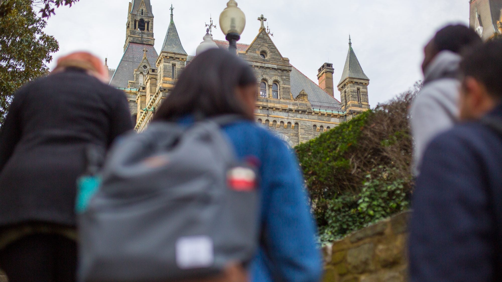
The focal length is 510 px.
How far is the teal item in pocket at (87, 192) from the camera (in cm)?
202.9
